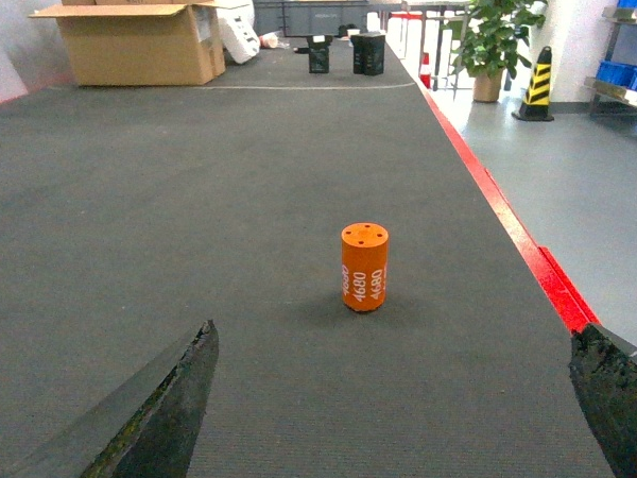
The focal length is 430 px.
From where the camera stands, is pixel x=360, y=343 or pixel x=179, y=291 closer? pixel x=360, y=343
Which is more close to camera, pixel x=296, y=275 or pixel x=139, y=455? pixel x=139, y=455
In this image, is pixel x=200, y=387 over 4 cm away from the camera? yes
please estimate depth for pixel x=152, y=386 7.6 cm
Give the depth of pixel x=214, y=99 relative to the camera. 129.0 cm
